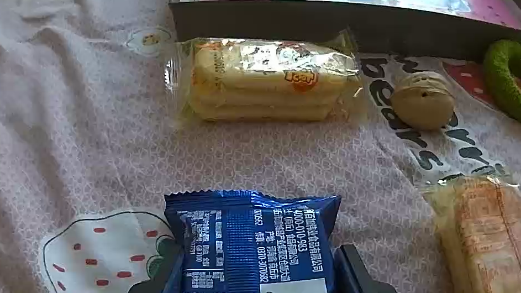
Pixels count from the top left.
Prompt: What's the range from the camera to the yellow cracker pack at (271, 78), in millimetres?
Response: 155 mm

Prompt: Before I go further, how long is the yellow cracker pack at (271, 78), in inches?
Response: 3.6 in

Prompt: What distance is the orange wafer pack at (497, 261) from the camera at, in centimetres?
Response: 9.9 cm

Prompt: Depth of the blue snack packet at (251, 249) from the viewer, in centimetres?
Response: 11.3 cm

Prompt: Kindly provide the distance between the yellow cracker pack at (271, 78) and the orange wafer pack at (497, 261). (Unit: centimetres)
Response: 12.3 cm

